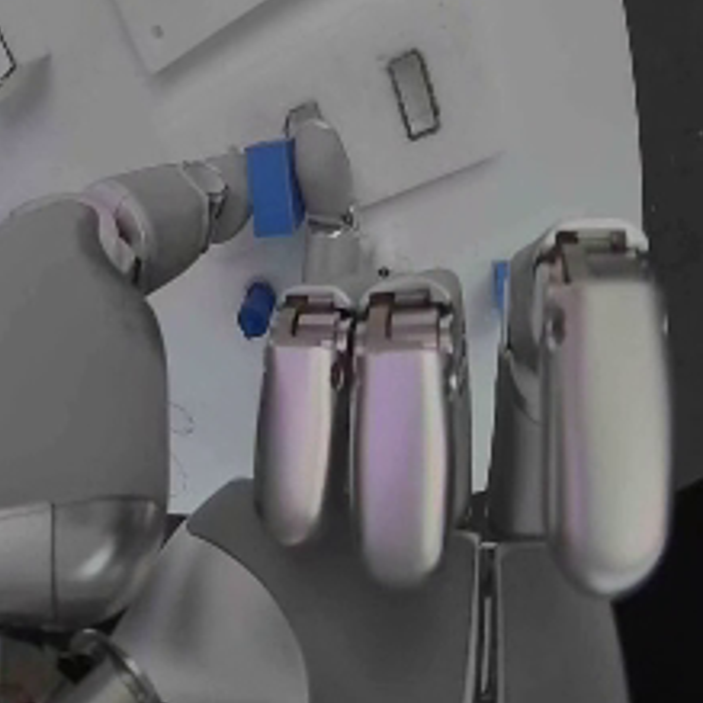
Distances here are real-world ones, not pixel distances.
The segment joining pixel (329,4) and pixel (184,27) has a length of 5 cm.
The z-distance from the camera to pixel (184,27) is 12 cm.
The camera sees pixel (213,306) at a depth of 19 cm.
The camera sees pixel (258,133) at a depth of 14 cm.
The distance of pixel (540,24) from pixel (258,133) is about 10 cm.
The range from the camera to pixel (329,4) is 12 cm.
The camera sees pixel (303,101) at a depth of 13 cm.
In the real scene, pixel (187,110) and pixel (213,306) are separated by 8 cm, point to point.
